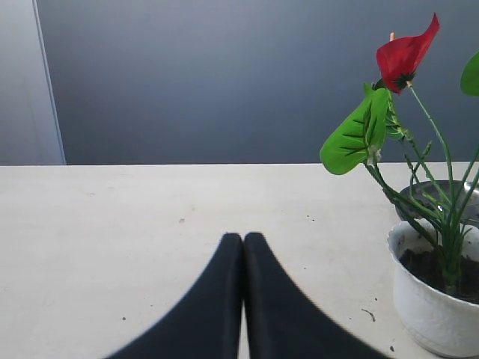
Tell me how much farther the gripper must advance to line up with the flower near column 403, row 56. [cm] 26.9 centimeters
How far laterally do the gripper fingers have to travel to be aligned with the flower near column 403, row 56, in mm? right by 157 millimeters
